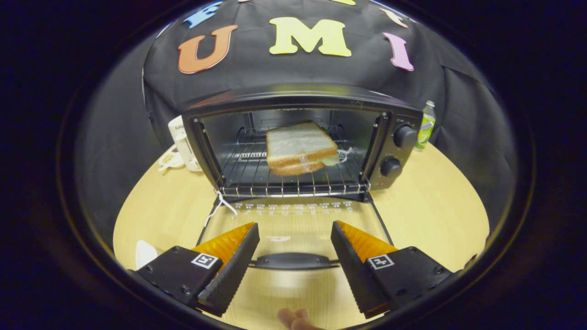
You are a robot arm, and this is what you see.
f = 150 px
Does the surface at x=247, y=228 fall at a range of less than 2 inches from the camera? No.
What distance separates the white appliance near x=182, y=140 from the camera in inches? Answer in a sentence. Relative to the camera, the white appliance near x=182, y=140 sits at a depth of 9.1 inches.
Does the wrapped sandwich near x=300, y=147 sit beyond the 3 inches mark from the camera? Yes.
